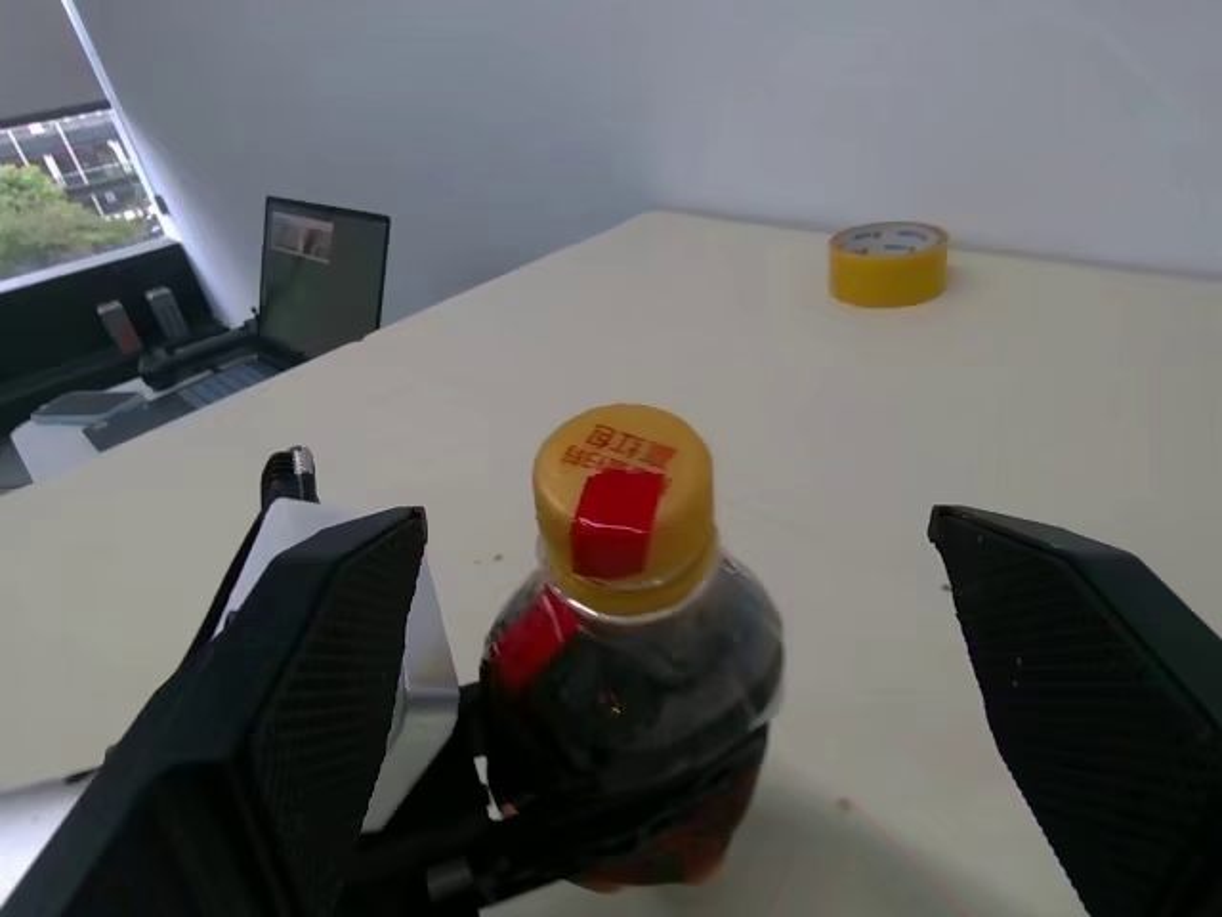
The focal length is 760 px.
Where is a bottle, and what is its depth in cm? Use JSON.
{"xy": [634, 660], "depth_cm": 13.2}
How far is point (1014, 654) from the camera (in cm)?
8.4
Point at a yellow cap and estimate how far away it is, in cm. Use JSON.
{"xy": [625, 469], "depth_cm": 11.2}
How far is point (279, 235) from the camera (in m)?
0.95
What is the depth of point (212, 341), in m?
0.98
